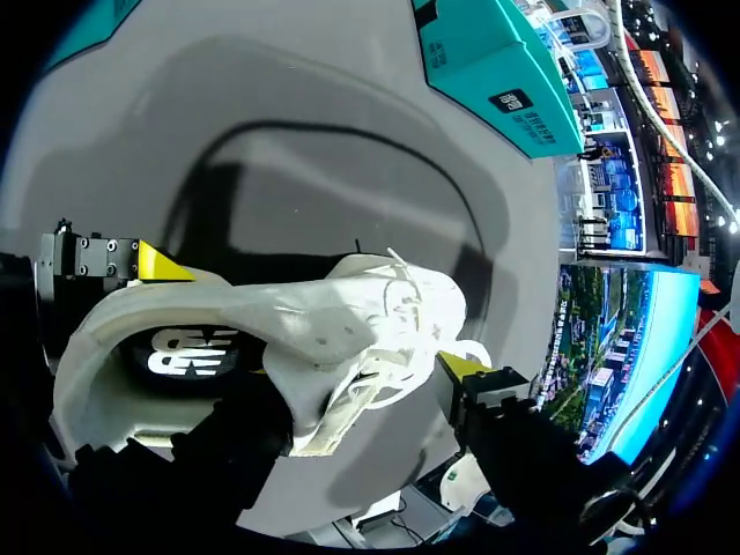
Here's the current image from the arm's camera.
estimated depth of the surface at (342, 442) (cm): 21.4
the surface at (330, 119) farther than the surface at (183, 132) by (cm): 6.7
the surface at (305, 470) / the surface at (539, 269) distance (cm): 59.9
the surface at (475, 178) depth estimate (cm): 31.0
the surface at (305, 470)/the surface at (539, 269) closer to camera: surface at (305, 470)
Euclidean distance the surface at (342, 442) to the surface at (467, 293) (cm): 24.2
the surface at (467, 293) depth value (cm): 31.1
